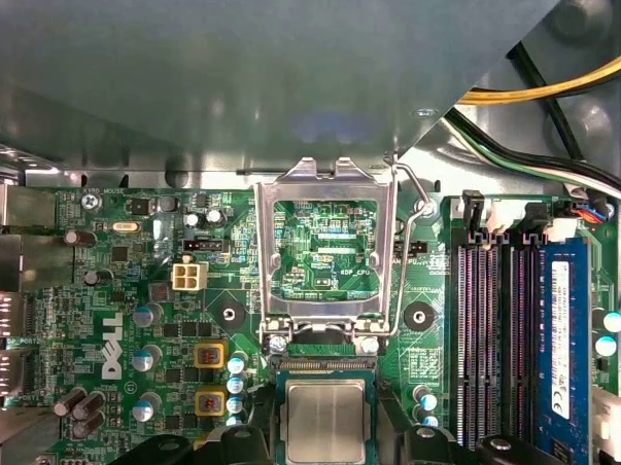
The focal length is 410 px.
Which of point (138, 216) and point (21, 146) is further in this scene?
point (138, 216)

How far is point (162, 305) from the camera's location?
0.160m

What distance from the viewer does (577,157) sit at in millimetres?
170

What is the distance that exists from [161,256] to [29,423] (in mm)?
74

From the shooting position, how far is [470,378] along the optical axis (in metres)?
0.157

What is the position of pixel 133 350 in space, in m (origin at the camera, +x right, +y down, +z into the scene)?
(-0.070, 0.047, 0.159)

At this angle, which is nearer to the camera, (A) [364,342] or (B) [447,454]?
(B) [447,454]

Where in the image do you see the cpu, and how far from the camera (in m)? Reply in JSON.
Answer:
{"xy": [325, 422], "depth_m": 0.150}

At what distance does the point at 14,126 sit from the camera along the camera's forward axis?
0.110 metres

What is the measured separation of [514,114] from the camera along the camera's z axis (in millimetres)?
176

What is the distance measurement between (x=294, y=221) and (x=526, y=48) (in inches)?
5.02

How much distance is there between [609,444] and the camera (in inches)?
5.51

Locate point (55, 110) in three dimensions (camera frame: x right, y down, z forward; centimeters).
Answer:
(-6.2, -2.9, 9.7)

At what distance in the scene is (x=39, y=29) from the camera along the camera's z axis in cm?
6.2

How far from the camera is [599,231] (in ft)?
0.539

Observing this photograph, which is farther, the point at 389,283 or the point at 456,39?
the point at 389,283

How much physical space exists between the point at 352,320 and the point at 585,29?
0.536ft
